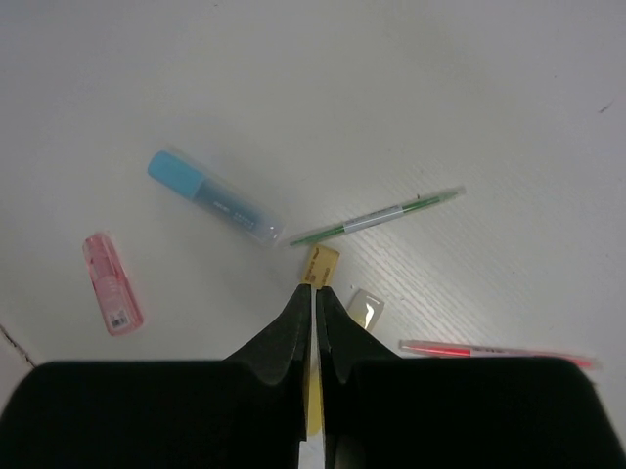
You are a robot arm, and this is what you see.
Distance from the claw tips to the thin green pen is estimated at 6.7 inches.
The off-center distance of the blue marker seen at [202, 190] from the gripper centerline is 3.5 inches to the left.
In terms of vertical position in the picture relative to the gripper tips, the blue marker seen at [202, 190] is further up.
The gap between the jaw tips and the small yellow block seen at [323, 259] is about 5.9 inches.
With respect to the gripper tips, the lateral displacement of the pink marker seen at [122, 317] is 6.1 inches to the left.
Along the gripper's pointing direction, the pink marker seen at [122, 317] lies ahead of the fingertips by 2.9 inches.
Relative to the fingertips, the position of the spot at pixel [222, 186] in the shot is higher.
